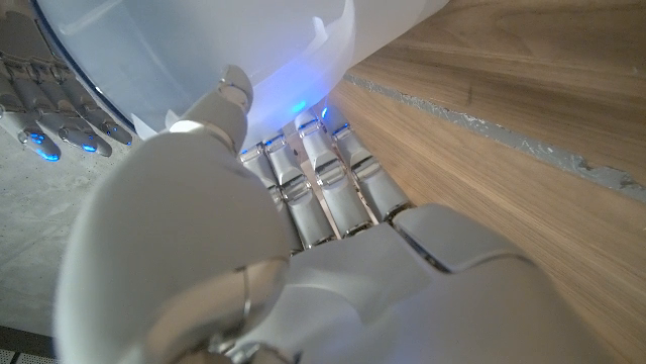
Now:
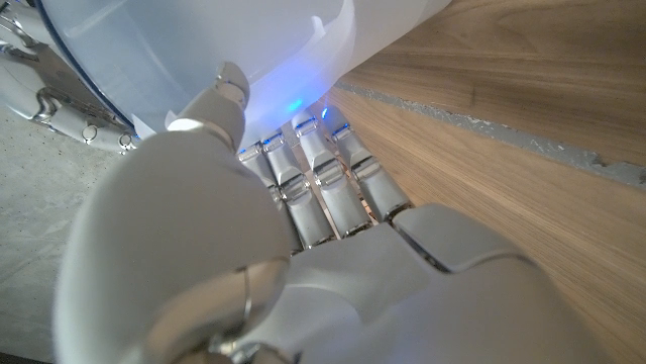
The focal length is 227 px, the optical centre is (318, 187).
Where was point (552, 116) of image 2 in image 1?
[543, 119]
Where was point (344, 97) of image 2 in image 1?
[345, 87]
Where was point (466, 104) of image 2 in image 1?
[463, 102]
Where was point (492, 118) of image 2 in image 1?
[486, 117]
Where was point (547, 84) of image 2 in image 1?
[540, 87]
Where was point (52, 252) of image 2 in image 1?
[56, 233]
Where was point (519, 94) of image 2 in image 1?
[513, 95]
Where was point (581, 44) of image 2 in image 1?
[573, 51]
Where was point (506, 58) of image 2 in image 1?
[502, 59]
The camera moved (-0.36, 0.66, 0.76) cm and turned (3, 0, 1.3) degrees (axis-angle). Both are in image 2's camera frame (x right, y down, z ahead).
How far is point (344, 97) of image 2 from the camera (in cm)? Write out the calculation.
Same point in image 1: (345, 87)
Lens distortion: small, but non-square pixels can throw off triangulation
Depth by eye ≈ 54.5 cm
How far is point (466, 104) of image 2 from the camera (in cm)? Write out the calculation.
Same point in image 1: (463, 102)
Lens distortion: small, but non-square pixels can throw off triangulation
Depth by eye ≈ 25.8 cm
